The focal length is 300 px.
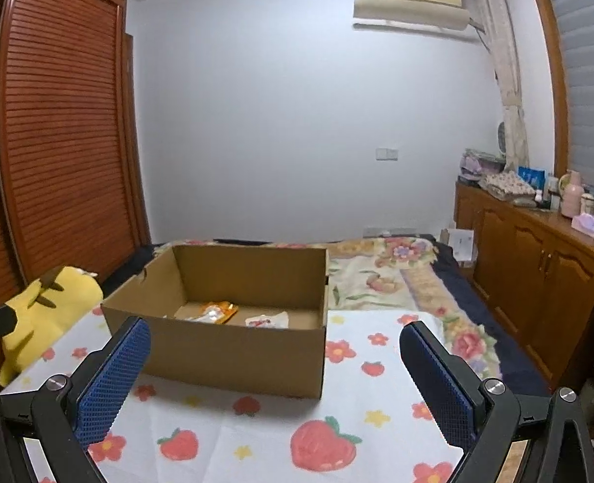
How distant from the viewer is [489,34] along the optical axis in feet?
4.58

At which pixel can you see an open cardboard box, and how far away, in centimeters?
(229, 354), 33.8 centimeters

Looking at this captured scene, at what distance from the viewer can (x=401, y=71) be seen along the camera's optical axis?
1.85 metres

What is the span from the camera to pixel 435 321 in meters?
0.49

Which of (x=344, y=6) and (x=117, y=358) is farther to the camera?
(x=344, y=6)

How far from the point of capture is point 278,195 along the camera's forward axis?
2.25 metres

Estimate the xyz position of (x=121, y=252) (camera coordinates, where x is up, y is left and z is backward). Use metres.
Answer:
(-0.053, 0.800, -1.210)

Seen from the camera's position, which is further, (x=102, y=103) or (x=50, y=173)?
(x=102, y=103)

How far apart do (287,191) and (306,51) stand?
107.0cm

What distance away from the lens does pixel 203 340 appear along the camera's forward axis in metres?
0.33

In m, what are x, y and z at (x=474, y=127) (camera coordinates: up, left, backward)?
(0.872, -1.402, -1.938)

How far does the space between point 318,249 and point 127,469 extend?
446 mm

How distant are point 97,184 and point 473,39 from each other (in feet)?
8.87

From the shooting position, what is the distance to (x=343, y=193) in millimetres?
2216

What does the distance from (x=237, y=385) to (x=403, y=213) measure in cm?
212.2

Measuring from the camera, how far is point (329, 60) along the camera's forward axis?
1.86 meters

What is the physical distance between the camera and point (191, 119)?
206.7 cm

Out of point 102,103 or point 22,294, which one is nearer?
point 22,294

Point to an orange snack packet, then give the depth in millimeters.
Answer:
(219,311), 524 millimeters

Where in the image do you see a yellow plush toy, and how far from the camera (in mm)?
(38, 305), 607 mm
